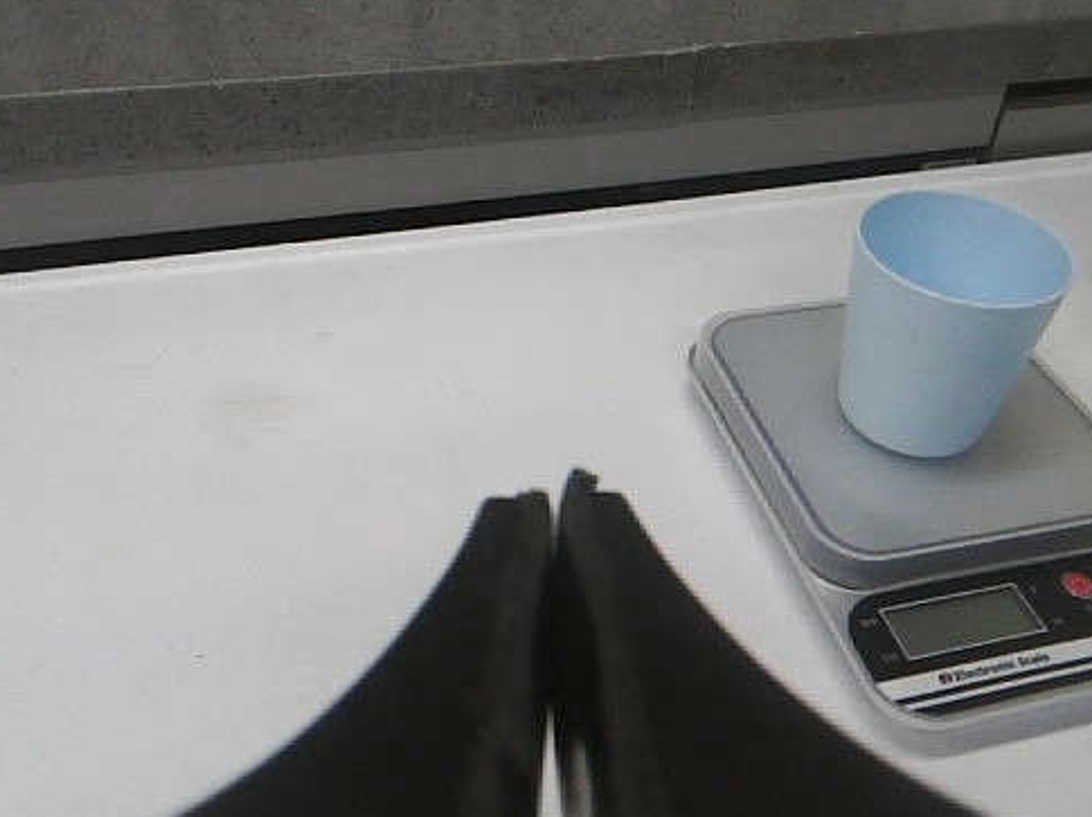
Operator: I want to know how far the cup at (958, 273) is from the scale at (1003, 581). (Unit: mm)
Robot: 115 mm
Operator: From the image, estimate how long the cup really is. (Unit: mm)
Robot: 99 mm
